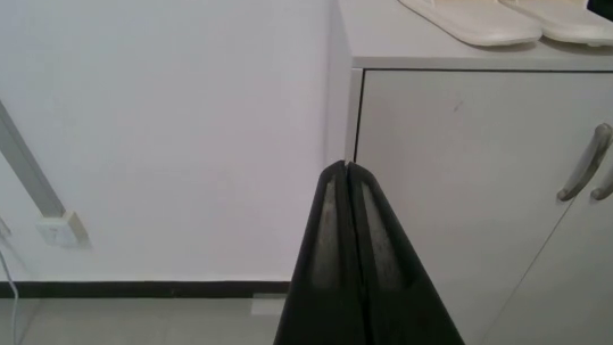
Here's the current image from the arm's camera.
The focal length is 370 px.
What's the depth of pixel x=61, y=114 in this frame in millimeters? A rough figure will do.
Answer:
500
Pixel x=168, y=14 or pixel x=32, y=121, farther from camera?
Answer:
pixel x=32, y=121
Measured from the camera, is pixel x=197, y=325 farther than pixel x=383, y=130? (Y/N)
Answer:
Y
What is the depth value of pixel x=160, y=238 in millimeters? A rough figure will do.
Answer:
642
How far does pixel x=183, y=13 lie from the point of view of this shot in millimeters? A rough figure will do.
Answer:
433
